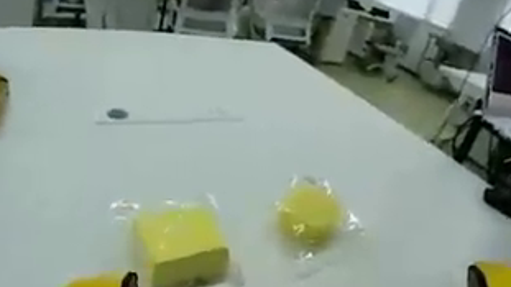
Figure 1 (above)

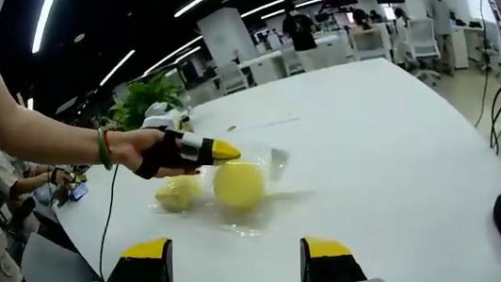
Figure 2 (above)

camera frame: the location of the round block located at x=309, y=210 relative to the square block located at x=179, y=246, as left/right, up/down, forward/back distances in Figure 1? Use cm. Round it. right 13cm, up 1cm, forward 12cm
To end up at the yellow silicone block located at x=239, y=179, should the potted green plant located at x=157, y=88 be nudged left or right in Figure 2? right
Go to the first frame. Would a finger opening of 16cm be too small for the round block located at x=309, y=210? no
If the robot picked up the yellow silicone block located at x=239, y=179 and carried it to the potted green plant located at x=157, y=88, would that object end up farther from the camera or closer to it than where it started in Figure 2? farther
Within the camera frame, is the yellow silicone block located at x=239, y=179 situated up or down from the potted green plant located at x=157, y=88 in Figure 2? down
